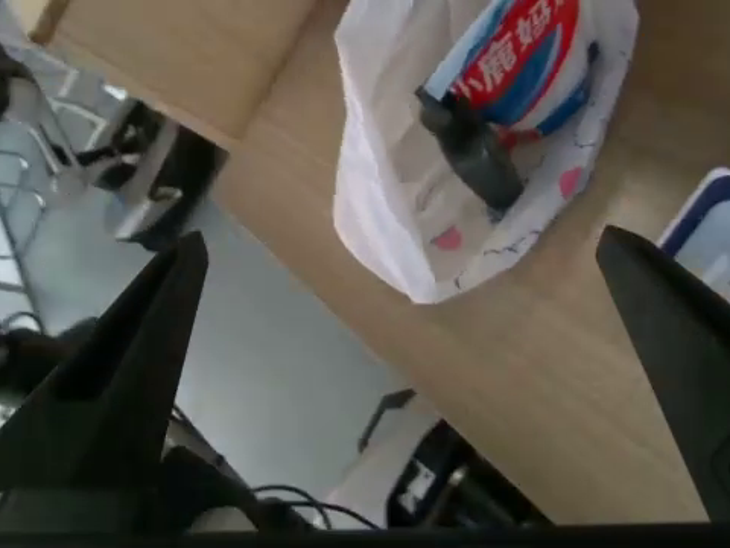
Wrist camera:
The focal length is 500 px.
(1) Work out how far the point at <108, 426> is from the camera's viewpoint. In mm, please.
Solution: About 74 mm
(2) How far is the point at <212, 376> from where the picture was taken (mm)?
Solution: About 1710 mm
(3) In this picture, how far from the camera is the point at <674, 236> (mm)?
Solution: About 326 mm
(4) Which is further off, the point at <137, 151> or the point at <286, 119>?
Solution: The point at <137, 151>
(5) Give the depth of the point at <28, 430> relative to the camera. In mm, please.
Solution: About 70 mm
